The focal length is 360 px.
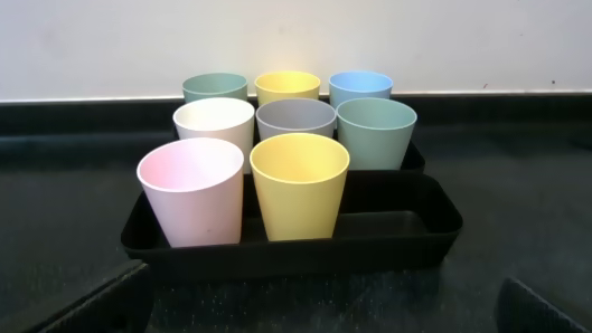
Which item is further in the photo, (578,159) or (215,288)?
(578,159)

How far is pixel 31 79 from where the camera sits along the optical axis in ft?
1.587

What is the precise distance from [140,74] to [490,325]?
47.7 cm

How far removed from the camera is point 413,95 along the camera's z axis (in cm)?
50.7

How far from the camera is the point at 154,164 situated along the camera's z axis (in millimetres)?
280

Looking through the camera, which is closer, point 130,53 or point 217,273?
point 217,273

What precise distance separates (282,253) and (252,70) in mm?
287

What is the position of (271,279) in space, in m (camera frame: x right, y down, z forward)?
(-0.020, 0.091, 0.289)

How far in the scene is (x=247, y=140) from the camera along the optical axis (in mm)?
351

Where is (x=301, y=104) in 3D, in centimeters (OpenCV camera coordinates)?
(0.6, -6.5, 38.6)

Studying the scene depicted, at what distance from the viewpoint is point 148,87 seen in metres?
0.494

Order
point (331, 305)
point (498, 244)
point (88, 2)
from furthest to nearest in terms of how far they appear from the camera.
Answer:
point (88, 2) > point (498, 244) > point (331, 305)

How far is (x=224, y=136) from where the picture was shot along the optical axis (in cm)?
32.9

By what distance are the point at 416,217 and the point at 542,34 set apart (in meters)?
0.345

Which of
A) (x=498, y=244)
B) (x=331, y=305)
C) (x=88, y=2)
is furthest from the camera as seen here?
(x=88, y=2)

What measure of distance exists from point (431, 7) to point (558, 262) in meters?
0.331

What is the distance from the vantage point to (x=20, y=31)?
1.499 feet

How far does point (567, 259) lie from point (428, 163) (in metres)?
0.188

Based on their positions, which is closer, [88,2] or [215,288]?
[215,288]

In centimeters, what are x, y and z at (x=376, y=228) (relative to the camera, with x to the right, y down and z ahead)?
(7.6, 5.9, 34.0)

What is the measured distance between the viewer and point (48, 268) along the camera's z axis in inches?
11.84

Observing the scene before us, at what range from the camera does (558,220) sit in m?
0.350

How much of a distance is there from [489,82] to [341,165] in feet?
1.152
